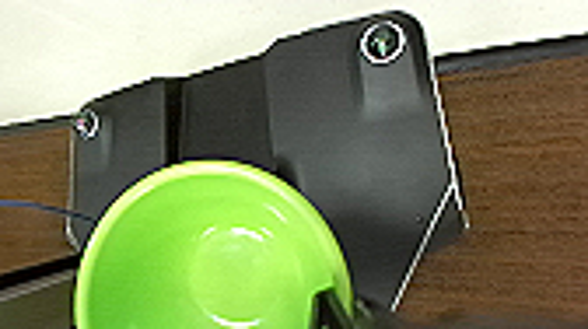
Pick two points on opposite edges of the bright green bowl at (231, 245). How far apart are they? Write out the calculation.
True size ≈ 12.7 cm
Opposite edges: (85, 245), (337, 245)
Size in the image = 337 - 85 = 252 px
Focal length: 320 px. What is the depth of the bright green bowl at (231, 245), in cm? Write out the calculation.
Depth = focal length * true size / size in the image = 320 * 12.7 / 252 = 16.1 cm
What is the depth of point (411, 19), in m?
0.408
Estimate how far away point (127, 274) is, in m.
0.161
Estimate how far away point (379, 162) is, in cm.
40.3
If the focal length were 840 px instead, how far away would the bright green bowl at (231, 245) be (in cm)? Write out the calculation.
Depth = focal length * true size / size in the image = 840 * 12.7 / 252 = 42.3 cm
